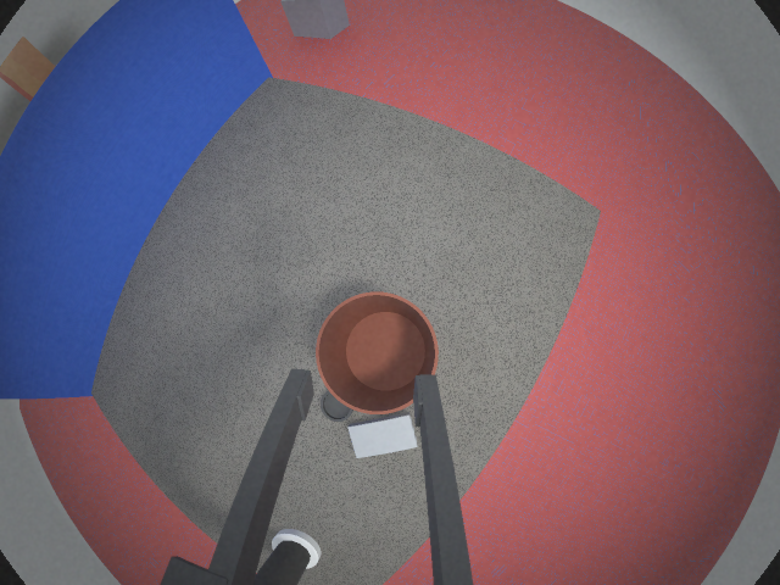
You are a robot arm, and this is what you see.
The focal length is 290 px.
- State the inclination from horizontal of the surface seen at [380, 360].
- 0°
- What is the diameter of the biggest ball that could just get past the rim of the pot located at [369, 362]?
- 13 centimeters
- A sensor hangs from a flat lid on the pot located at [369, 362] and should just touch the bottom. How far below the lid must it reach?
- 11 centimeters
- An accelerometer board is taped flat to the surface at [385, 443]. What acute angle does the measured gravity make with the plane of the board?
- 90°
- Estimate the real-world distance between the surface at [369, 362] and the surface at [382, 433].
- 11 centimeters
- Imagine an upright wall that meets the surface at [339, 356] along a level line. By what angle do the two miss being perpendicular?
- 84°
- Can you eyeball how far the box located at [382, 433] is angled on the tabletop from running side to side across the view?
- 14°
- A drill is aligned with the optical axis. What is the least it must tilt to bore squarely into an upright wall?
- 79°
